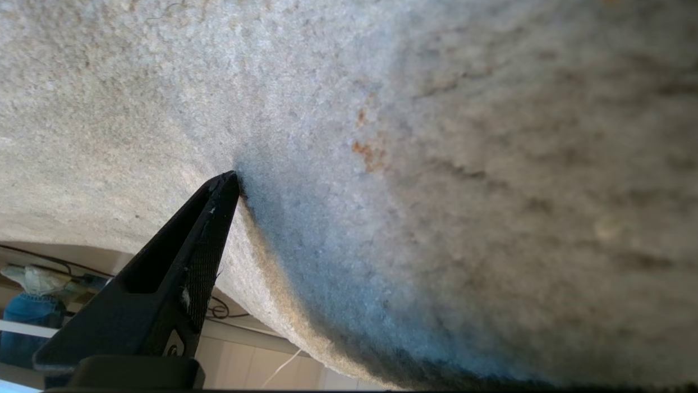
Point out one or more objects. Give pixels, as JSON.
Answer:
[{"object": "rug", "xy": [436, 163]}]

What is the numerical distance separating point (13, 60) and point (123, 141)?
0.051 m

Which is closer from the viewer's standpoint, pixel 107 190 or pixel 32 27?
pixel 32 27

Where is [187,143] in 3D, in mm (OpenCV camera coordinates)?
(-67, -22, 153)

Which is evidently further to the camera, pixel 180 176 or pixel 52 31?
pixel 180 176

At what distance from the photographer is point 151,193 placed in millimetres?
222

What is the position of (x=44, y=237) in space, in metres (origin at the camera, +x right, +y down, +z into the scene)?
(-0.375, 0.051, 0.447)

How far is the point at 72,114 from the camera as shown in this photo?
0.528 feet

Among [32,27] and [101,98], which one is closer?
[32,27]

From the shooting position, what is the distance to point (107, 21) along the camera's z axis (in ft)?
0.352

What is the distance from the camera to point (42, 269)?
80.9 cm

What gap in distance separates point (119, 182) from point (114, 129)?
0.214 feet

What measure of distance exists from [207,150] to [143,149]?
0.156 ft

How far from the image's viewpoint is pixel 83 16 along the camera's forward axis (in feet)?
0.346

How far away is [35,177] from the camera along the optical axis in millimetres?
254

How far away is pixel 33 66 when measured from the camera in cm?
13.0

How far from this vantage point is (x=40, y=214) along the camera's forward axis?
13.69 inches
